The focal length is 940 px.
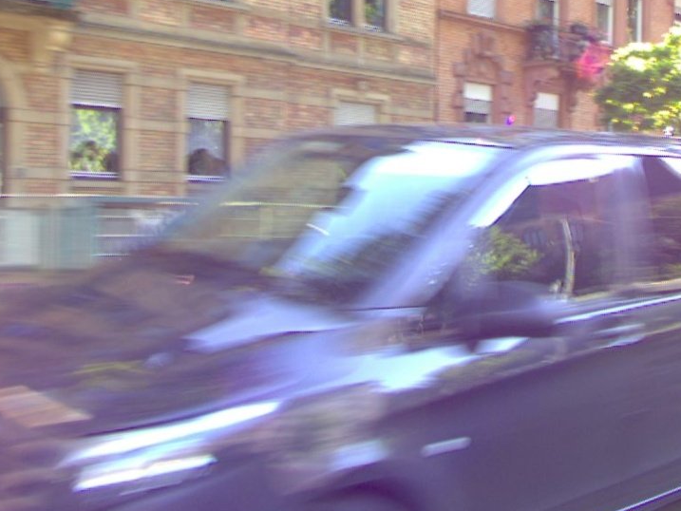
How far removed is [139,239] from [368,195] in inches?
52.4

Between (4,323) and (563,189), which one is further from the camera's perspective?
(563,189)

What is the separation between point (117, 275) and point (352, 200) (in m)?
1.82

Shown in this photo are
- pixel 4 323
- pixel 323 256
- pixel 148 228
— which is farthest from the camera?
pixel 148 228

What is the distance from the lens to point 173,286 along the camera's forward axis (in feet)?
10.6

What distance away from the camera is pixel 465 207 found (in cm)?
323

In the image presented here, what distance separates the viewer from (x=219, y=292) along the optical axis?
3.18m

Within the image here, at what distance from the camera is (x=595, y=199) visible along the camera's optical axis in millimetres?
3901

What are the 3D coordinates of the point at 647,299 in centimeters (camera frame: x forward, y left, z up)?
(390, -127, -17)

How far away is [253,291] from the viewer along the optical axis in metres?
3.23

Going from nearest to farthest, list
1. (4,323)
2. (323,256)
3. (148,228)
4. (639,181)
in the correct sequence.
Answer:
1. (4,323)
2. (323,256)
3. (639,181)
4. (148,228)

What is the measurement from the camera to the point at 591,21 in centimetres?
2383

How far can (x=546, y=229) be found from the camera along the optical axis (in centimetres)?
427

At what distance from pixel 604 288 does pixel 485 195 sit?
86 cm

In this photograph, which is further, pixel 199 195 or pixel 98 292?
pixel 199 195

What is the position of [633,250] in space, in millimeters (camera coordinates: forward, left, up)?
(3804, -1188, 22)

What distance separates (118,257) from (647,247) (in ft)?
7.25

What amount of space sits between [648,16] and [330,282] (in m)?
26.8

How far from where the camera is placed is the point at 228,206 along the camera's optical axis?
4.39 meters

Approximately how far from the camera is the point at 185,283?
3.18 m

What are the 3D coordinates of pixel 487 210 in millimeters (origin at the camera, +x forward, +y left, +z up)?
(3248, -509, 152)

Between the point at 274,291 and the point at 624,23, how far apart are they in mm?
25741

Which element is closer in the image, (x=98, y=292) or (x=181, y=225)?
(x=98, y=292)
